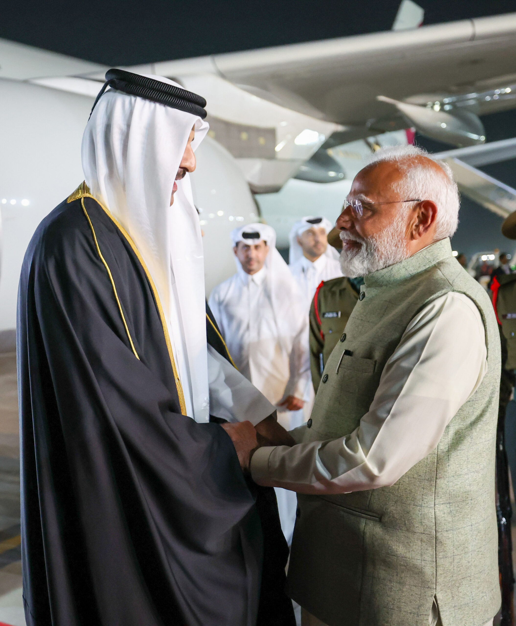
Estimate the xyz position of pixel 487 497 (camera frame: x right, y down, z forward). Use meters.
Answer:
(0.50, 0.41, 1.12)

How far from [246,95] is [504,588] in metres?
3.95

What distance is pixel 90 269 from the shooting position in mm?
1025

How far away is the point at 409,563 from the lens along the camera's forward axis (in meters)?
1.03

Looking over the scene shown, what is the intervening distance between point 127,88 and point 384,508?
1.08 meters

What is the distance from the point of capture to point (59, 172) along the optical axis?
2.80 m

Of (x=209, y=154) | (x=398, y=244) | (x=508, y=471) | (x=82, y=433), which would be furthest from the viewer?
(x=209, y=154)

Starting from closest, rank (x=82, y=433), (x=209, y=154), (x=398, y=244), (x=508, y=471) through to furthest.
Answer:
(x=82, y=433), (x=398, y=244), (x=508, y=471), (x=209, y=154)

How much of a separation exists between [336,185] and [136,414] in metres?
4.79

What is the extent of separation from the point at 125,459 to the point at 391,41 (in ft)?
12.7

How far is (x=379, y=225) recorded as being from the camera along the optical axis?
3.81ft

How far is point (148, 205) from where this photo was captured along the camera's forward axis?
1186 millimetres

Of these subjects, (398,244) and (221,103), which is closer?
(398,244)

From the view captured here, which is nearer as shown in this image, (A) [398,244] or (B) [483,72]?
(A) [398,244]

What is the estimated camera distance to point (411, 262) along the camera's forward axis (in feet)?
3.69

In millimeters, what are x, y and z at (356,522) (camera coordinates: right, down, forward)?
(210, 449, 1093)

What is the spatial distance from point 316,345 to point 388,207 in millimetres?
1672

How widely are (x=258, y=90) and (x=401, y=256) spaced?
3.68m

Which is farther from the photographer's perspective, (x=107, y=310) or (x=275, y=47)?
(x=275, y=47)

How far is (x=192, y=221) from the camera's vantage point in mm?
1388

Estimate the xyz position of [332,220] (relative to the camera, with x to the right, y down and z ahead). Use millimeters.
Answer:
(779, -972, 5336)

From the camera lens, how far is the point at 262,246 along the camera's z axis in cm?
330

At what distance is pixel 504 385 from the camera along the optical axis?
2.20 metres
